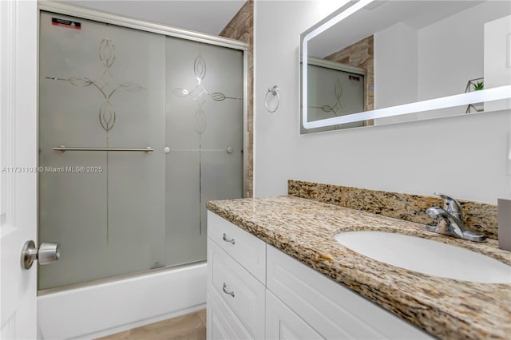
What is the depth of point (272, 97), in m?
1.77
